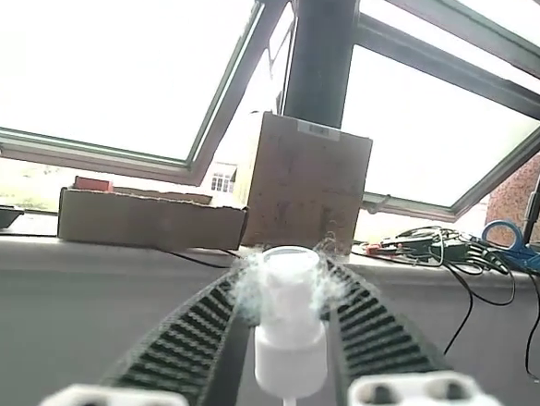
From the camera's viewpoint, the closer of point (x=149, y=180) and point (x=452, y=305) is point (x=452, y=305).
Between point (x=154, y=235) and point (x=150, y=102), the one more in the foreground is point (x=154, y=235).
Taking depth into account, point (x=380, y=104) and point (x=149, y=180) are 618 millimetres apart.
The distance from the camera to point (x=503, y=125) is 1235 millimetres.
The camera is separated from point (x=282, y=96) by 764 millimetres.
The z-distance from the camera to point (x=380, y=104) is 1074 millimetres.
